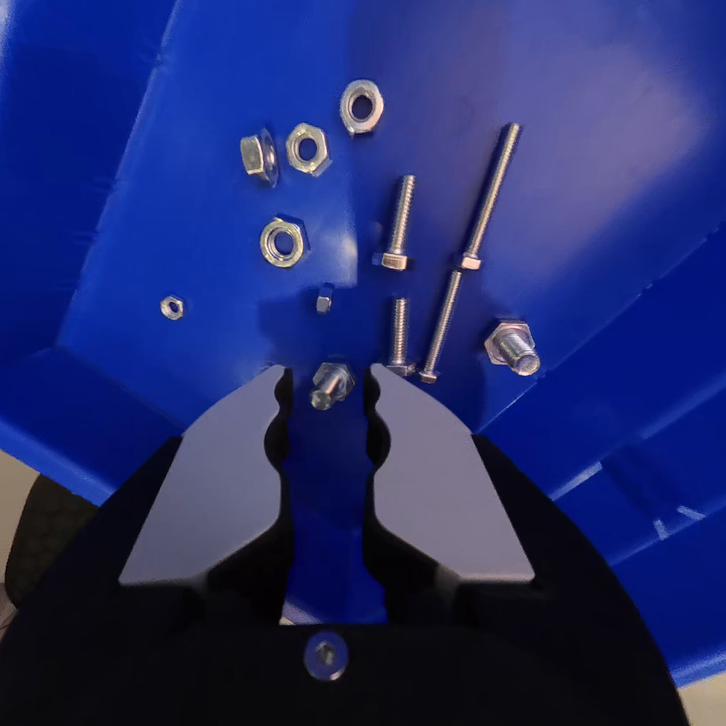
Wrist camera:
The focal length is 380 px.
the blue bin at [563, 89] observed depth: 13.0 cm
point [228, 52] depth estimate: 12.8 cm
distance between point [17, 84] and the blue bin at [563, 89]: 15.5 cm
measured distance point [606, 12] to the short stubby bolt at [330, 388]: 14.3 cm
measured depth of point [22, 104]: 9.9 cm
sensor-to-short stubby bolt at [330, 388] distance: 15.8 cm
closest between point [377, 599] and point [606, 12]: point [606, 12]
